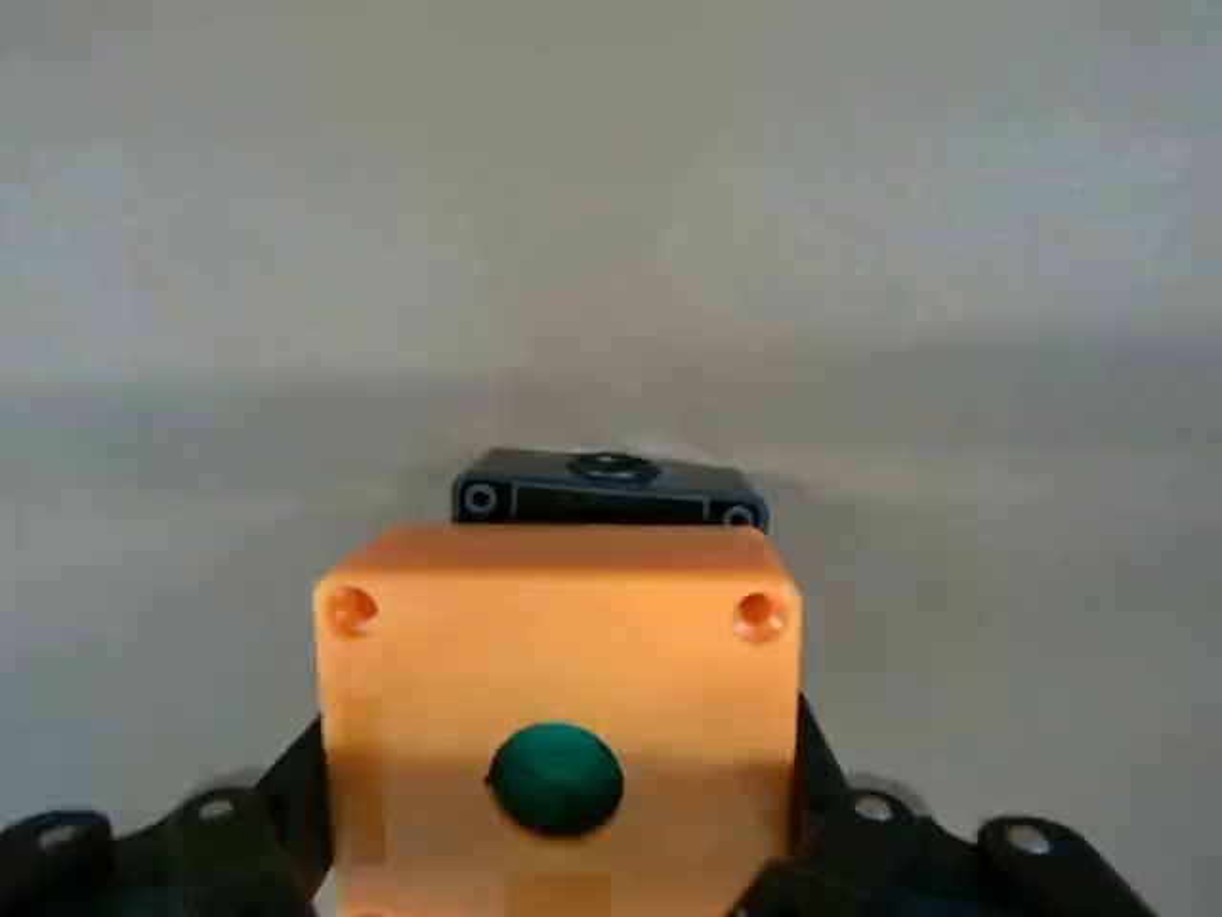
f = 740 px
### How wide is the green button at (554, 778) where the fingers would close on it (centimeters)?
2.0cm.

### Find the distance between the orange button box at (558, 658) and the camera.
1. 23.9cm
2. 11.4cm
2

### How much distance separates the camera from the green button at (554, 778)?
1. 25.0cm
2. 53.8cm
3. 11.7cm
3

